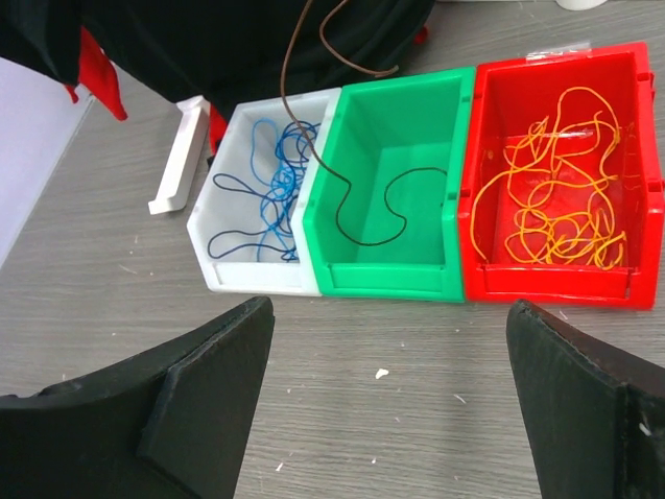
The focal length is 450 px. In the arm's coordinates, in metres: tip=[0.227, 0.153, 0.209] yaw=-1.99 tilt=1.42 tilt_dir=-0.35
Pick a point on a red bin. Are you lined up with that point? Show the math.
Red bin: pixel (553, 284)
Spot straight below the gripper: (497, 416)
Gap right in the image ≈ 0.052 m
Gap up in the image ≈ 0.072 m
Image right, in the arm's axes = (cos(yaw), sin(yaw)) = (cos(-1.99), sin(-1.99)) = (-0.407, -0.913)
Image up, in the arm's axes = (-sin(yaw), cos(yaw)) = (0.913, -0.407)
Move = gap right × image right + gap up × image up = 0.052 × (-0.407, -0.913) + 0.072 × (0.913, -0.407) = (0.045, -0.077) m
Target = tip + move = (0.227, 0.153) + (0.045, -0.077) = (0.272, 0.076) m
Length of the move = √(0.045² + (-0.077)²) = 0.089 m
Lined up (within 0.02 m)? 0.089 ≥ 0.02, so no
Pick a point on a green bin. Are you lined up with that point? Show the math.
Green bin: pixel (387, 280)
Spot straight below the gripper: (497, 416)
Gap right in the image ≈ -0.065 m
Gap up in the image ≈ 0.096 m
Image right, in the arm's axes = (cos(yaw), sin(yaw)) = (cos(-1.99), sin(-1.99)) = (-0.407, -0.913)
Image up, in the arm's axes = (-sin(yaw), cos(yaw)) = (0.913, -0.407)
Move = gap right × image right + gap up × image up = -0.065 × (-0.407, -0.913) + 0.096 × (0.913, -0.407) = (0.114, 0.020) m
Target = tip + move = (0.227, 0.153) + (0.114, 0.020) = (0.341, 0.173) m
Length of the move = √(0.114² + 0.020²) = 0.116 m
Lined up (within 0.02 m)? 0.116 ≥ 0.02, so no
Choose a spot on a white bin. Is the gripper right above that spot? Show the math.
White bin: pixel (256, 278)
Spot straight below the gripper: (497, 416)
Gap right in the image ≈ -0.187 m
Gap up in the image ≈ 0.120 m
Image right, in the arm's axes = (cos(yaw), sin(yaw)) = (cos(-1.99), sin(-1.99)) = (-0.407, -0.913)
Image up, in the arm's axes = (-sin(yaw), cos(yaw)) = (0.913, -0.407)
Move = gap right × image right + gap up × image up = -0.187 × (-0.407, -0.913) + 0.120 × (0.913, -0.407) = (0.186, 0.122) m
Target = tip + move = (0.227, 0.153) + (0.186, 0.122) = (0.413, 0.275) m
Length of the move = √(0.186² + 0.122²) = 0.222 m
Lined up (within 0.02 m)? 0.222 ≥ 0.02, so no
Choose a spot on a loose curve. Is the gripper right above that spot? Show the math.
Loose curve: pixel (372, 244)
Spot straight below the gripper: (497, 416)
Gap right in the image ≈ -0.093 m
Gap up in the image ≈ 0.152 m
Image right, in the arm's axes = (cos(yaw), sin(yaw)) = (cos(-1.99), sin(-1.99)) = (-0.407, -0.913)
Image up, in the arm's axes = (-sin(yaw), cos(yaw)) = (0.913, -0.407)
Move = gap right × image right + gap up × image up = -0.093 × (-0.407, -0.913) + 0.152 × (0.913, -0.407) = (0.177, 0.023) m
Target = tip + move = (0.227, 0.153) + (0.177, 0.023) = (0.404, 0.176) m
Length of the move = √(0.177² + 0.023²) = 0.178 m
Lined up (within 0.02 m)? 0.178 ≥ 0.02, so no
